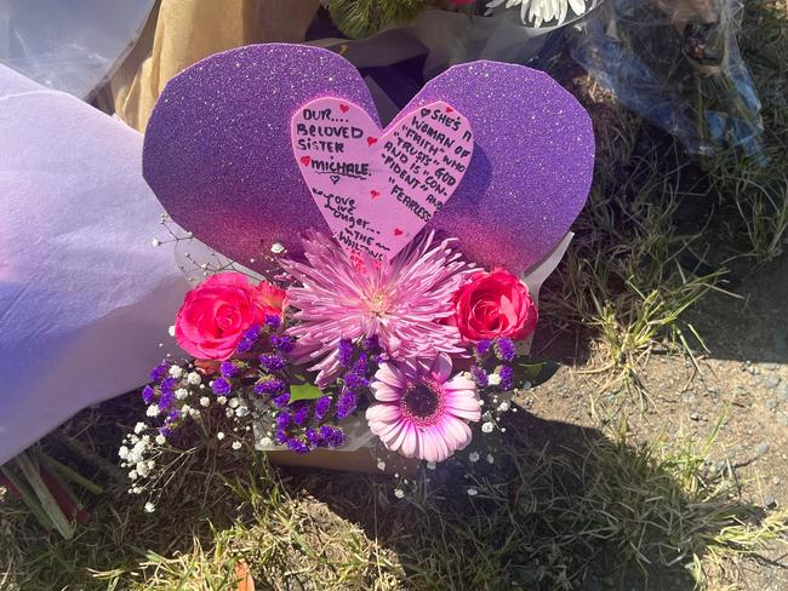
Operator: quick check: the flower bouquet at [357, 251] or the spot at pixel [634, 436] closer to cam?
Robot: The flower bouquet at [357, 251].
Operator: What distance is the pink chrysanthemum at [375, 300] from the camera at? I need it in centimeters. Don't use digits.
Robot: Eighty-one centimetres.
Operator: how far away is the pink rose at [223, 314] from the camera in this shot
I need it in centimeters. Don't use digits.
Robot: Eighty centimetres.
Operator: What is the distance between the camera and the green leaf at [534, 372]? I need it in centimeters. Don't use digits.
Robot: Eighty-two centimetres.
Operator: Any idea how far the flower bouquet at [357, 251] is from the pink rose at [223, 314]? I need it in centimeters. Don't use digits.
Robot: Eleven centimetres.
